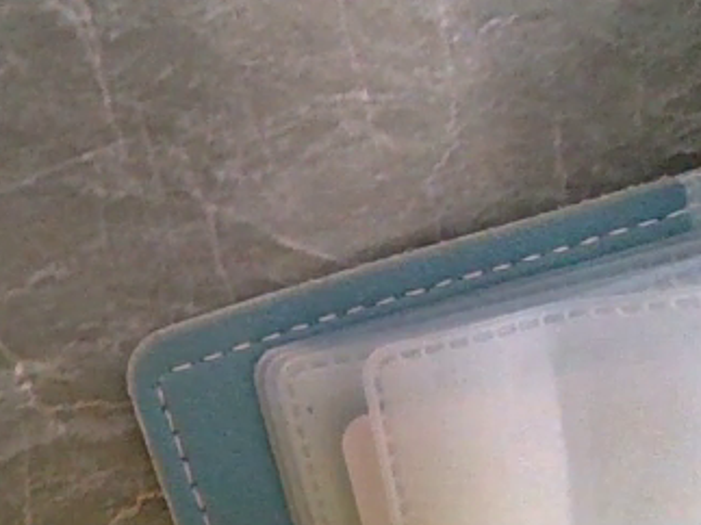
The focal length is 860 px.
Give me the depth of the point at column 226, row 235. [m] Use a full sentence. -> In camera coordinates, the point at column 226, row 235 has a depth of 0.082 meters.
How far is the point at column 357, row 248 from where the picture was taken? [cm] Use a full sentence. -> The distance from the camera to the point at column 357, row 248 is 8.7 centimeters.
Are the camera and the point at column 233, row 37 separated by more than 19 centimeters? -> No.
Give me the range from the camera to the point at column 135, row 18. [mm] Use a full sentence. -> In camera coordinates, the point at column 135, row 18 has a depth of 76 millimeters.
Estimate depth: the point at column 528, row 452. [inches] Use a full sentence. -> The point at column 528, row 452 is at a depth of 3.5 inches.
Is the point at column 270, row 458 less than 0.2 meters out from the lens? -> Yes.
